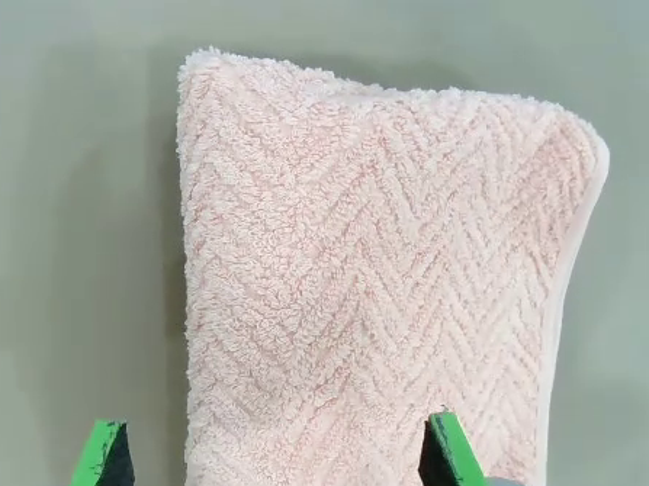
Taking point (x=241, y=176) as the reference, how far behind it is point (x=494, y=457) in depth, in centimetres? Answer: ~5.8 centimetres.
What depth would a depth sensor at the camera report for point (x=427, y=154), in centimetres? Answer: ~20.6 centimetres.
What's the camera's distance to point (x=103, y=346), in centimetres? Answer: ~19.3 centimetres.
At what distance from the camera does point (x=29, y=15) appear, in centimetres? Answer: ~17.5 centimetres.
How much distance separates the camera from point (x=7, y=341), in centimetres? Answer: ~17.3 centimetres.
